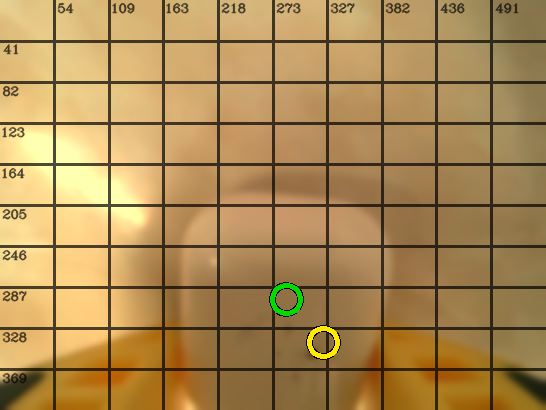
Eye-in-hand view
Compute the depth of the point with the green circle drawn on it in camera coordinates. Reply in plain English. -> Roughly 67mm from the viewpoint.
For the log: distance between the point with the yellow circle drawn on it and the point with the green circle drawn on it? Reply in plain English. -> That's roughly 12mm.
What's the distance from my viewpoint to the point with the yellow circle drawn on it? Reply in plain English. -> Close to 69mm.
